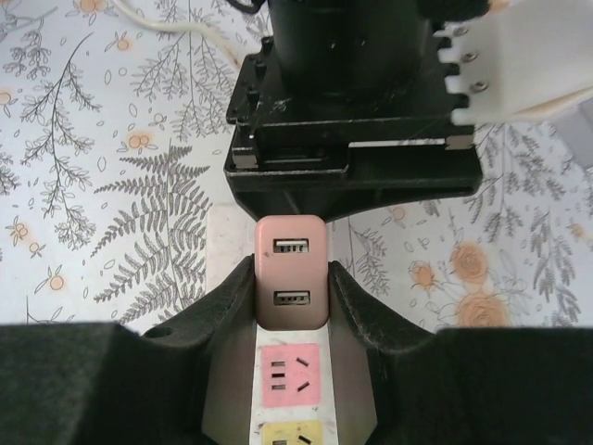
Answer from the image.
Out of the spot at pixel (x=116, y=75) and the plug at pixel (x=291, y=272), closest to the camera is the plug at pixel (x=291, y=272).
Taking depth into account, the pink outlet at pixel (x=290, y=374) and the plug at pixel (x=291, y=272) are 4.3 inches apart.
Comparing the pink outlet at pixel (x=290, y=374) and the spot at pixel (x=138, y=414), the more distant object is the pink outlet at pixel (x=290, y=374).
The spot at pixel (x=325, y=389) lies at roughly 3.4 inches from the camera.
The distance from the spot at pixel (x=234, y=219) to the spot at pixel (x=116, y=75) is 5.8 inches.
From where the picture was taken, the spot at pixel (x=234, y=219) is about 8.8 inches away.
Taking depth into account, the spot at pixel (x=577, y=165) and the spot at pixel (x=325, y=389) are 12.7 inches apart.
